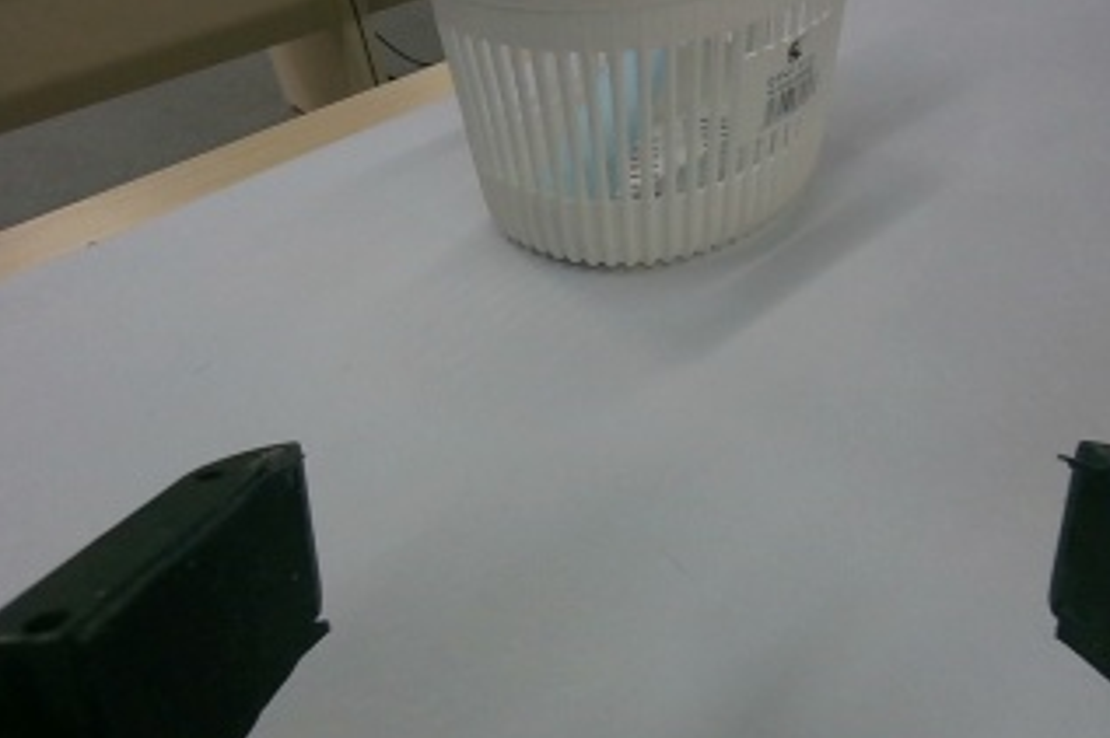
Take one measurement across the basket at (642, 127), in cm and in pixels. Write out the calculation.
Real size ≈ 13.5 cm
Edges: (463, 129), (824, 129)
Size in pixels = 824 − 463 = 361 px
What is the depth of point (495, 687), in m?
0.18
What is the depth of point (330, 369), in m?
0.26
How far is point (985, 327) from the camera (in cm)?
25.7
